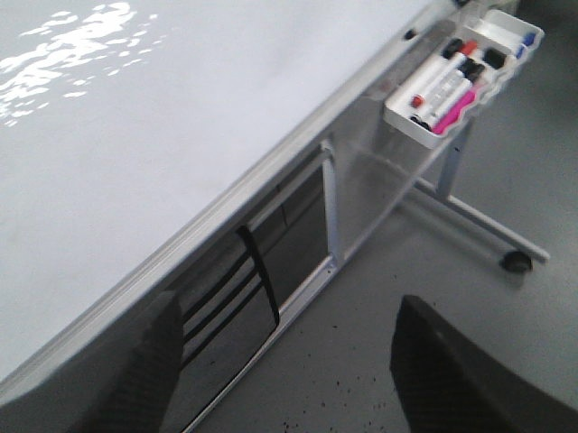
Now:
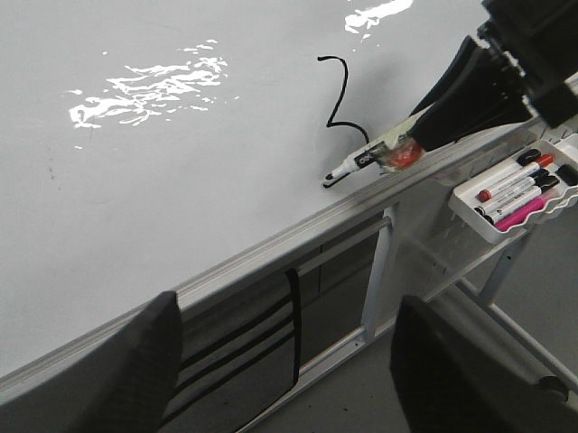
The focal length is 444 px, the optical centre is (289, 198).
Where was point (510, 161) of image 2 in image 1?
[435, 57]
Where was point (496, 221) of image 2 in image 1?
[432, 125]
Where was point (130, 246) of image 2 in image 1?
[51, 260]
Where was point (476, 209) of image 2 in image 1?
[411, 118]
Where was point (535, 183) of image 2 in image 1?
[463, 76]
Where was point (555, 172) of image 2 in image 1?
[481, 59]
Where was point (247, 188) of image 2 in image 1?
[164, 165]
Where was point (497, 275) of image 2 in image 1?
[448, 169]
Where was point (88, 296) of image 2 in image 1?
[21, 322]
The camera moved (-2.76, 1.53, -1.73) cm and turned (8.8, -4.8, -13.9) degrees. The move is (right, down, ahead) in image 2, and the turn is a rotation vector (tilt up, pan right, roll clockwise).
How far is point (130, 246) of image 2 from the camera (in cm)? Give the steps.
Match in image 1: (51, 260)
Lens distortion: small
Corrected for the turn = (51, 260) rotated by (-8.8, 4.8, 13.9) degrees = (76, 272)
Parallax in x = 76 - 130 = -54 px
Pixels from centre = 76 - 289 = -213 px
Depth = (focal length × move right - pixels from centre × move ahead) / parallax = (444 × (-2.76) - (-213) × (-1.73)) / (-54) = (-1225.44 - 368.49) / (-54) = -1593.93 / (-54) = 29.5 cm
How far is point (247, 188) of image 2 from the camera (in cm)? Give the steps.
Match in image 1: (164, 165)
Lens distortion: small
Corrected for the turn = (164, 165) rotated by (-8.8, 4.8, 13.9) degrees = (207, 209)
Parallax in x = 207 - 247 = -40 px
Pixels from centre = 207 - 289 = -82 px
Depth = (focal length × move right - pixels from centre × move ahead) / parallax = (444 × (-2.76) - (-82) × (-1.73)) / (-40) = (-1225.44 - 141.86) / (-40) = -1367.3 / (-40) = 34.2 cm
